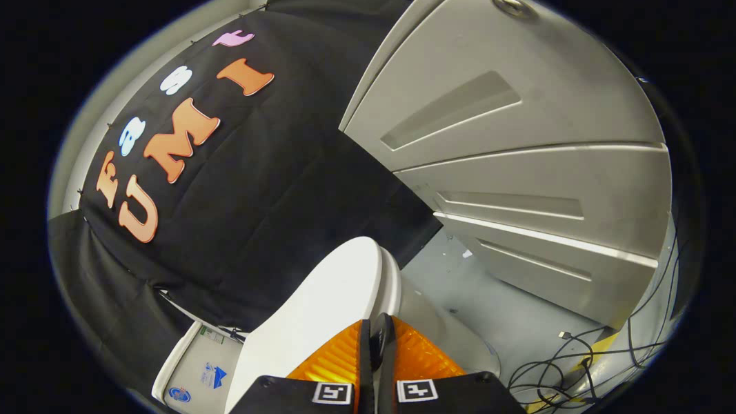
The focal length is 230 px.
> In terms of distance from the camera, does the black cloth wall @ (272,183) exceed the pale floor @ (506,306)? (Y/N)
Y
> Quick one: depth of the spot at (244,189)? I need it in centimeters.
That's 93 cm.
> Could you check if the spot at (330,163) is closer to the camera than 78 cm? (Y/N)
N
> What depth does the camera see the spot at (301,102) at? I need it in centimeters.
It's roughly 89 cm from the lens.
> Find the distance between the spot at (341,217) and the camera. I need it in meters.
1.12 m from the camera.
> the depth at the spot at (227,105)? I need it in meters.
About 0.78 m.
